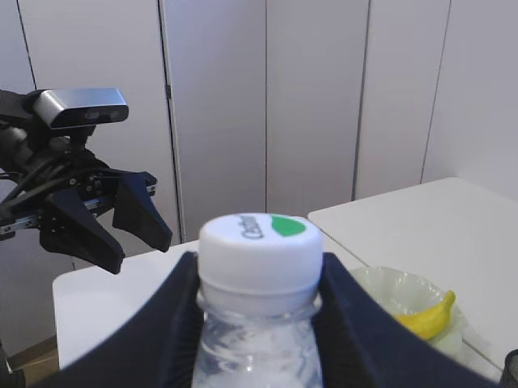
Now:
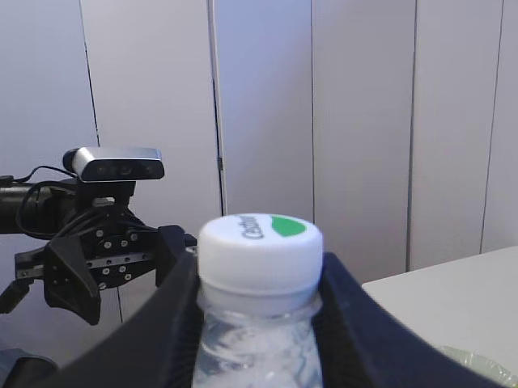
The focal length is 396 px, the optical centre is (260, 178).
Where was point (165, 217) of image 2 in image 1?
[110, 146]
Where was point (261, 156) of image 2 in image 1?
[212, 83]
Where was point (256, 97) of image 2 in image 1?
[206, 17]
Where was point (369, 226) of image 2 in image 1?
[320, 157]
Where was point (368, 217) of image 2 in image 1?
[319, 148]
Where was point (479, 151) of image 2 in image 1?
[428, 83]
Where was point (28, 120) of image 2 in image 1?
out of view
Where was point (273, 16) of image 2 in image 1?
out of view
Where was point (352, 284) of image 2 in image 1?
on the gripper
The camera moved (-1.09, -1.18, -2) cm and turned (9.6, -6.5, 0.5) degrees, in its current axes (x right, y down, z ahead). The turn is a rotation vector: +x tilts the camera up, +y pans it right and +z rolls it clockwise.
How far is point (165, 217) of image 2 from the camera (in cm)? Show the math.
Match in image 1: (110, 146)
Lens distortion: small
With the camera's turn undone = (110, 146) rotated by (-9.6, 6.5, -0.5) degrees = (159, 214)
Shift in x = 159 - 165 = -6 px, too small to triangulate
Estimated depth ~ 138.3 cm
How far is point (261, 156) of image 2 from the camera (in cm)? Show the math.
Match in image 1: (212, 83)
Lens distortion: small
With the camera's turn undone = (212, 83) rotated by (-9.6, 6.5, -0.5) degrees = (257, 152)
Shift in x = 257 - 261 = -4 px, too small to triangulate
Estimated depth ~ 147.7 cm
